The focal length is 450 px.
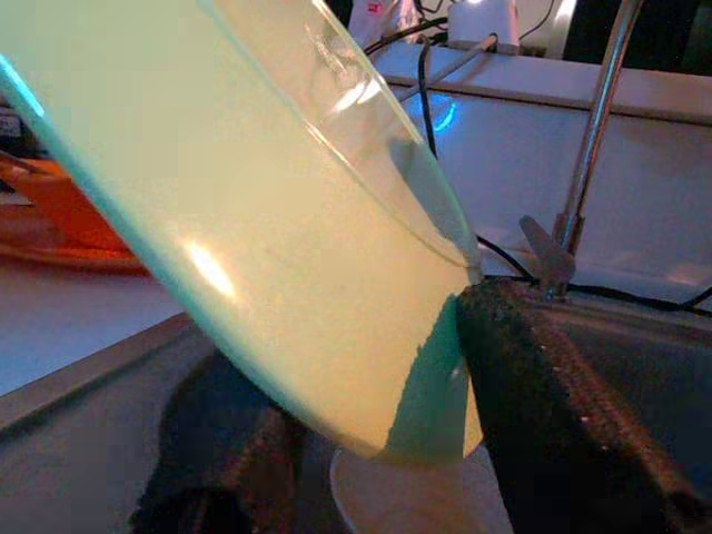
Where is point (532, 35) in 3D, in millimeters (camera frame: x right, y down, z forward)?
(218, -277, 538)

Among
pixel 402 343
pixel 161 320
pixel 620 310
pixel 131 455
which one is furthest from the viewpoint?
pixel 620 310

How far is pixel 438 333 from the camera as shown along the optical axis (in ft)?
0.32

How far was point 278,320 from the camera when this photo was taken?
67 mm

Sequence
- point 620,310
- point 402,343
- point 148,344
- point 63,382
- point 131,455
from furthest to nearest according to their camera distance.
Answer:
point 620,310 > point 148,344 > point 63,382 > point 131,455 > point 402,343

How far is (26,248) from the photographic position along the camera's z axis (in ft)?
1.09

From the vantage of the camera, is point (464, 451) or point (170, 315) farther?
point (170, 315)

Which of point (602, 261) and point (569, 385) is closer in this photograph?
point (569, 385)

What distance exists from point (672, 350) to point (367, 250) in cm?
42.3

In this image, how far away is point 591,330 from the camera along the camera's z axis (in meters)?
0.41

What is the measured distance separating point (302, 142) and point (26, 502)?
0.12 metres

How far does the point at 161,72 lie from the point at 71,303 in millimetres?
242

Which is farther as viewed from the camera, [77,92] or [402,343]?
[402,343]

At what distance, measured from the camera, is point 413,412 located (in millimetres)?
84

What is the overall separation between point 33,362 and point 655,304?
0.53 m

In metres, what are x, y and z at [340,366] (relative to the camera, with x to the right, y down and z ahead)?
(-0.002, 0.017, 0.073)

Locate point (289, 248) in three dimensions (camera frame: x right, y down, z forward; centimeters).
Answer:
(-1.1, -0.2, 7.5)

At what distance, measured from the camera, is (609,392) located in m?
0.06

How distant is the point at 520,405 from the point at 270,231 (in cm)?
4.8

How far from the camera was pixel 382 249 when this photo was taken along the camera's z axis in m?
0.09

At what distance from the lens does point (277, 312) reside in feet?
0.22

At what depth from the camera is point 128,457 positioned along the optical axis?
0.14m
